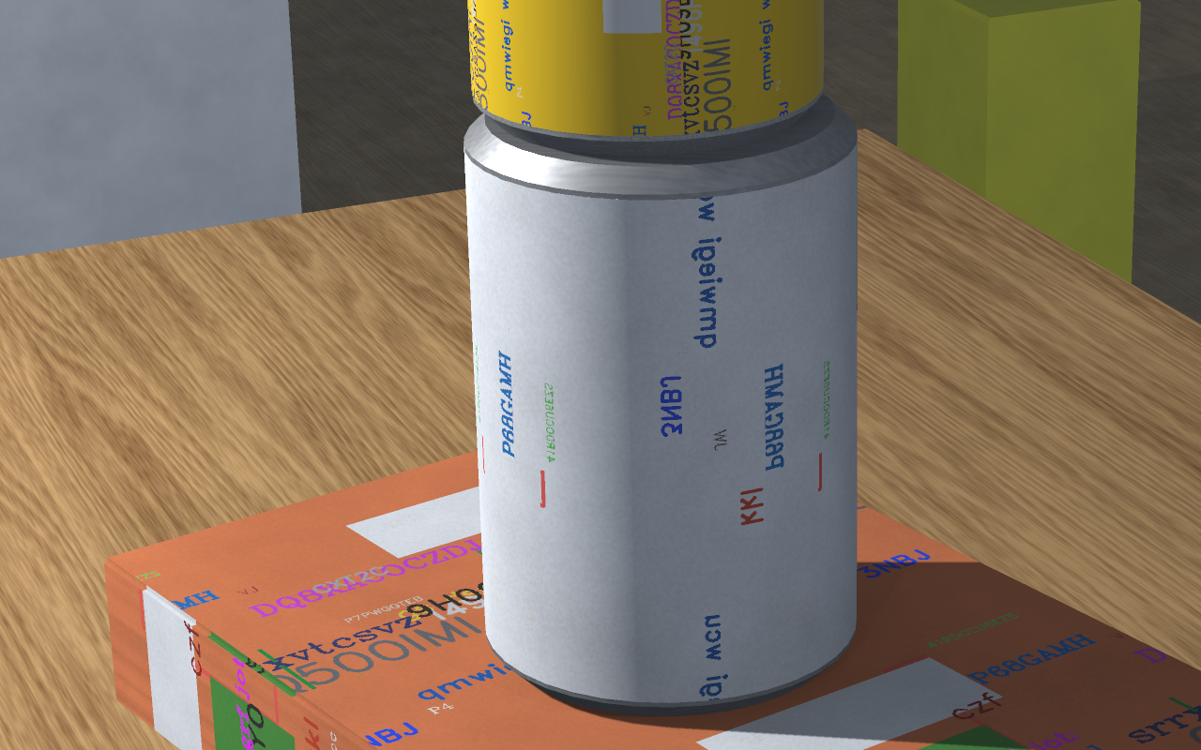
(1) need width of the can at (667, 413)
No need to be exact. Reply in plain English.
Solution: From the image, the width of the can at (667, 413) is estimated at 7 centimetres.
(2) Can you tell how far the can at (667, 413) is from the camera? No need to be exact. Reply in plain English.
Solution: In this image, the depth of the can at (667, 413) is roughly 59 centimetres.
